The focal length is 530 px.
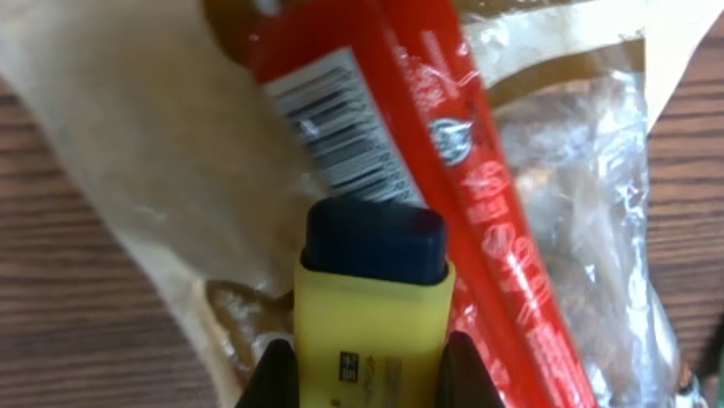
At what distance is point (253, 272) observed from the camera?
10.6 cm

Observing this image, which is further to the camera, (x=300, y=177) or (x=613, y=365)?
(x=613, y=365)

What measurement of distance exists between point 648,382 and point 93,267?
5.39 inches

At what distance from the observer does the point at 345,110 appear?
0.084 m

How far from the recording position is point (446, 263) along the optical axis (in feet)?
0.265

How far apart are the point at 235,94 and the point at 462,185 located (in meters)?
0.041

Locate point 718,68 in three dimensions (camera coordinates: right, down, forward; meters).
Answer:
(0.088, -0.034, 0.129)

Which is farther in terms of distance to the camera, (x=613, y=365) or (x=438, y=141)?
(x=613, y=365)

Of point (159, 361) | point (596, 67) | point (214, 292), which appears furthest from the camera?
point (159, 361)

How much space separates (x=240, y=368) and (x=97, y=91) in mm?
70

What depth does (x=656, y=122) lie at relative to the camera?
0.133m

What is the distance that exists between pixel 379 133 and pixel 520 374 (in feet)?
0.181

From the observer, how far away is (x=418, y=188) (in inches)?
3.46

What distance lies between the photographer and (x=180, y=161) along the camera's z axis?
0.314ft

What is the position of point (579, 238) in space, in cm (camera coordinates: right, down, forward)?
(4.4, 0.7, 10.8)

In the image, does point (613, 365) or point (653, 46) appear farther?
point (613, 365)

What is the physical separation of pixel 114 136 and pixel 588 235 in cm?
9.5

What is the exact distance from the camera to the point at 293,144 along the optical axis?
0.299ft

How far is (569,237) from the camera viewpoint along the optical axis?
4.22 inches

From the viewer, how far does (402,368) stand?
0.083m

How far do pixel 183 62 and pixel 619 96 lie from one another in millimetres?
74

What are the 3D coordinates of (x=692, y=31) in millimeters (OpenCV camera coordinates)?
(67, -35, 105)

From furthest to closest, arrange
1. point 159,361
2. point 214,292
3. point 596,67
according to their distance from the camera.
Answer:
point 159,361, point 214,292, point 596,67
